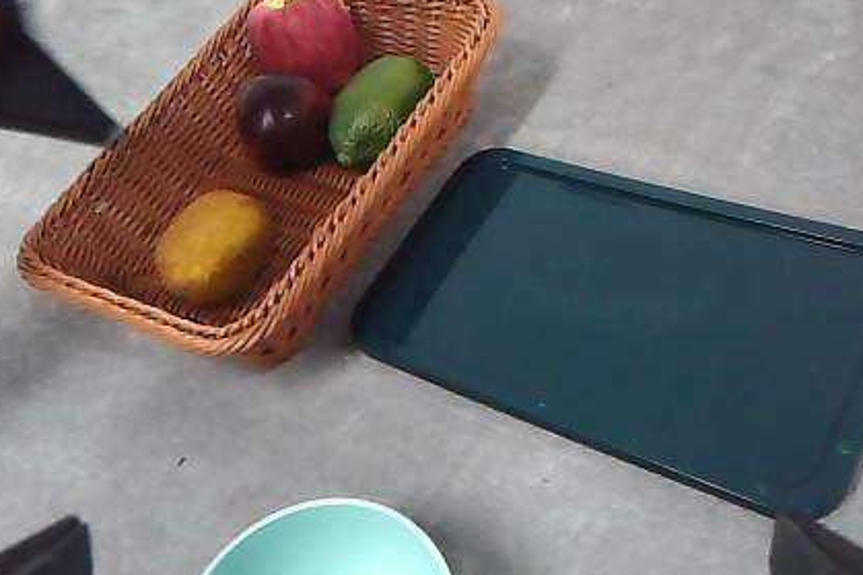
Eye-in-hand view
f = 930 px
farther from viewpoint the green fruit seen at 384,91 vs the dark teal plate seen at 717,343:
the green fruit
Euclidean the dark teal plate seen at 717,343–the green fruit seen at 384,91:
24.1 cm
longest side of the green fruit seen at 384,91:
7.3 cm
